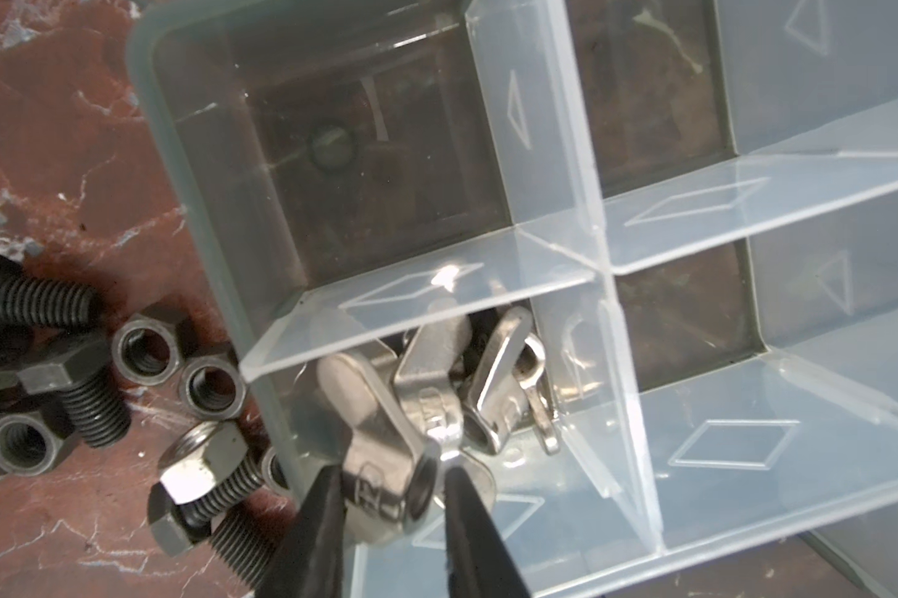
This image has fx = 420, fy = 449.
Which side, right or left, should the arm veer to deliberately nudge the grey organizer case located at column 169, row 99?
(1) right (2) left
2
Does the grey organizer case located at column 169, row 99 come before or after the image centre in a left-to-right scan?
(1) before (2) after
1
